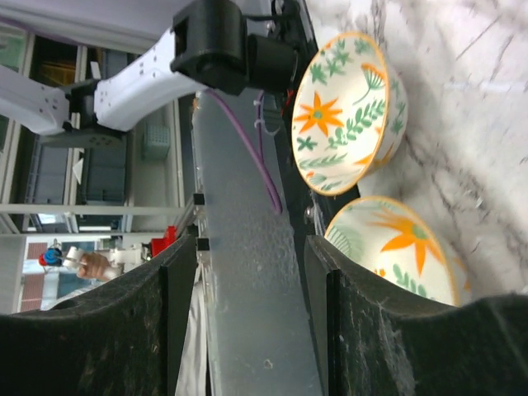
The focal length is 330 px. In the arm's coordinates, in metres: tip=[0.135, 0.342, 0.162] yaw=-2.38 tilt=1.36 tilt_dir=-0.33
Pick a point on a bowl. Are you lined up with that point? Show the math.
Bowl: at (349, 124)
Spot straight below the gripper: (459, 240)
Offset right in the image ≈ -0.085 m
Offset up in the image ≈ 0.112 m
Image right, in the arm's axes = (cos(yaw), sin(yaw)) = (cos(-2.38), sin(-2.38)) = (-0.724, -0.690)
Image up, in the arm's axes = (-sin(yaw), cos(yaw)) = (0.690, -0.724)
Move = offset right × image right + offset up × image up = -0.085 × (-0.724, -0.690) + 0.112 × (0.690, -0.724) = (0.139, -0.022) m
Goal = tip + move = (0.135, 0.342) + (0.139, -0.022) = (0.274, 0.320) m
Length of the move = √(0.139² + (-0.022)²) = 0.141 m
Lined up (within 0.02 m)? 0.141 ≥ 0.02, so no
